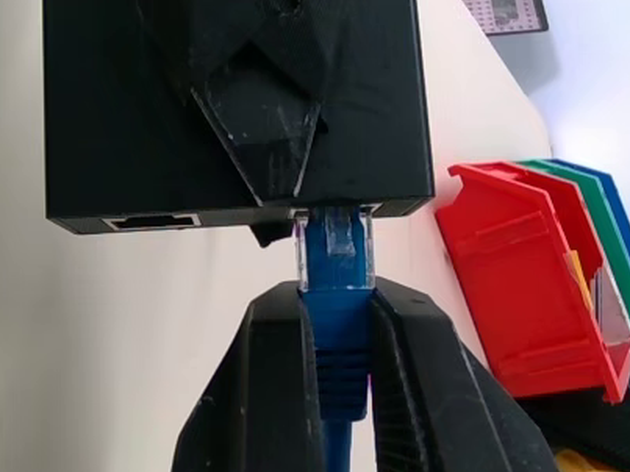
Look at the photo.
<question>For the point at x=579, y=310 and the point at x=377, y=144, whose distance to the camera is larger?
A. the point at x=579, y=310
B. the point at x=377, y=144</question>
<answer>A</answer>
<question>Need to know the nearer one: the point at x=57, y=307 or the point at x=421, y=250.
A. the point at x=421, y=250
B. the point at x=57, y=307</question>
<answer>B</answer>
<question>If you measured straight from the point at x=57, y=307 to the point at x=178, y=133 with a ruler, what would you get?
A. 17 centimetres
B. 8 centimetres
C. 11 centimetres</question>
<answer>C</answer>
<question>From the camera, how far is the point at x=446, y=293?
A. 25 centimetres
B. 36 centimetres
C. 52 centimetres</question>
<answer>C</answer>
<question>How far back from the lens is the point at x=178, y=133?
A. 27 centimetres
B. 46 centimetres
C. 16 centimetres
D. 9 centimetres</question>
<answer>D</answer>
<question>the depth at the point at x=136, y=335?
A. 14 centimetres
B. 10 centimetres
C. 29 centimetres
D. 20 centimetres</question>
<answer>D</answer>
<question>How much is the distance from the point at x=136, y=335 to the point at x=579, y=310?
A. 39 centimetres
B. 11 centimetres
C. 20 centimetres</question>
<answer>A</answer>
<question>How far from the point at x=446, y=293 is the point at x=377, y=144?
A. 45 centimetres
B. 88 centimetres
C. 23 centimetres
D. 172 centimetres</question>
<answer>A</answer>
